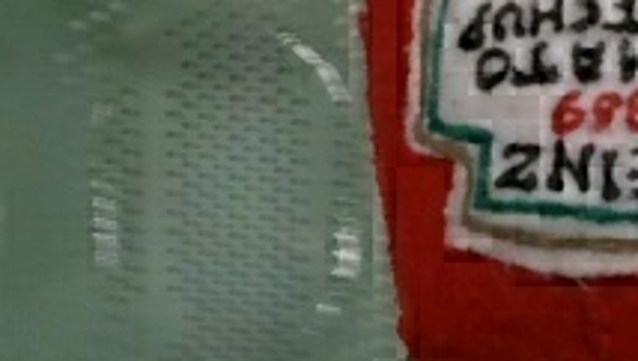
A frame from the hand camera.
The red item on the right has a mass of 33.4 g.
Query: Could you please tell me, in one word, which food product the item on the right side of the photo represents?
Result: Ketchup
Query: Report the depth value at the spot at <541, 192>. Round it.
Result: Approx. 12 centimetres
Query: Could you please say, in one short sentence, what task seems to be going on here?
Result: The camera seems to be close to a red Heinz item, perhaps to pick it up or move it, but the exact task isn't clear.
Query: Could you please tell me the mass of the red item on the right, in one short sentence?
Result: The red item on the right has a mass of 33.4 g.
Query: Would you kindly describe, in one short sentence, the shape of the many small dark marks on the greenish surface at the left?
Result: They are short, thin dashes arranged in rows.
